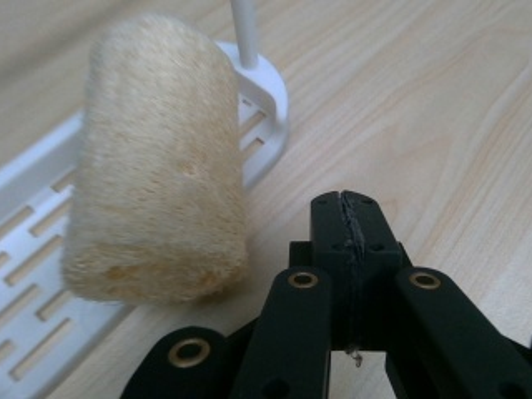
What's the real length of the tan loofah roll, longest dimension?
~8.8 cm

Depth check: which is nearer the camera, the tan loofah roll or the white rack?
the tan loofah roll

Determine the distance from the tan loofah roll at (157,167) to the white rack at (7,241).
~8.2 cm

